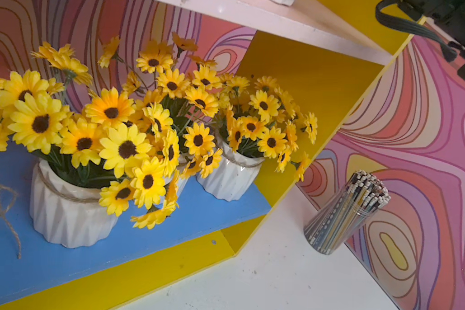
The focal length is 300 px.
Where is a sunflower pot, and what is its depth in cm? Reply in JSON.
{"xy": [72, 222], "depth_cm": 28.6}
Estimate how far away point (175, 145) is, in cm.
27.6
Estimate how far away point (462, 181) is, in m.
0.636
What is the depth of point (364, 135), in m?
0.776
